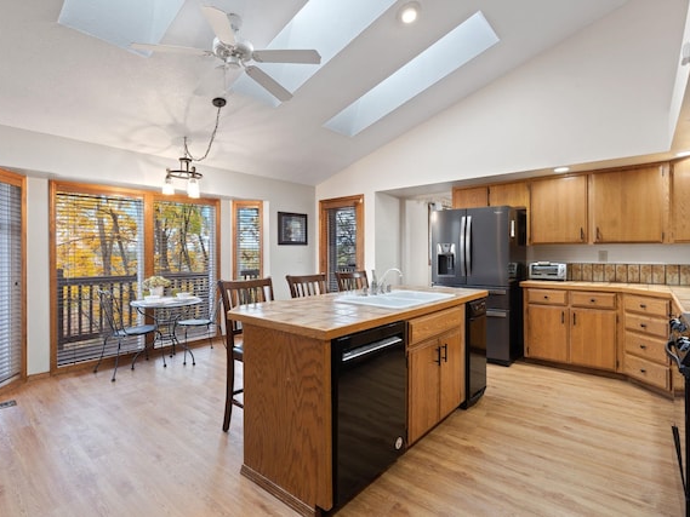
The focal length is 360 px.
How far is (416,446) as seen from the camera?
231cm

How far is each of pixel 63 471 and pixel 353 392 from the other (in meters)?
1.76

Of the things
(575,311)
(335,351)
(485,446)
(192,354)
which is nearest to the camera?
(335,351)

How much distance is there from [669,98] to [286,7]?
3.32 metres

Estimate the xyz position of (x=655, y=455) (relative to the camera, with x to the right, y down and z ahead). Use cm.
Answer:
(188, 119, 215)

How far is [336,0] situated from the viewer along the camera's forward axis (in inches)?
114

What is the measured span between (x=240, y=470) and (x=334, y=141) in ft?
12.1

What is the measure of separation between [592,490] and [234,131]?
4.08 m

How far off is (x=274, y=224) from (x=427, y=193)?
2.28 meters

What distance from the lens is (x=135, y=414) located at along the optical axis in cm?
279

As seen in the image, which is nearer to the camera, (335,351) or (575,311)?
(335,351)

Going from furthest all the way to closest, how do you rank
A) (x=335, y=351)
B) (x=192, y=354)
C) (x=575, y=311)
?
(x=192, y=354) > (x=575, y=311) > (x=335, y=351)

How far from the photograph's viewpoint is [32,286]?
356cm

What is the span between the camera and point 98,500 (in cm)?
183

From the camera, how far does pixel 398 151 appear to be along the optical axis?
4.91 meters

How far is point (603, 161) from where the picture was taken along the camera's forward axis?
3447 millimetres

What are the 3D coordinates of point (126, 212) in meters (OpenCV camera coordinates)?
(-2.51, -0.53, 4.21)

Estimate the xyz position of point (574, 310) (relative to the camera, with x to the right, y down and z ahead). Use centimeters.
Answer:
(233, 53, 364)

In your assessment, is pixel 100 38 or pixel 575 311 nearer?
pixel 100 38

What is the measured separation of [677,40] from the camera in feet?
10.1

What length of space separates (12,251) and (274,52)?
3.17 metres

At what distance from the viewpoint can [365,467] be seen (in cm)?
180

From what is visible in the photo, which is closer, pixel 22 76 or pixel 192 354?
pixel 22 76
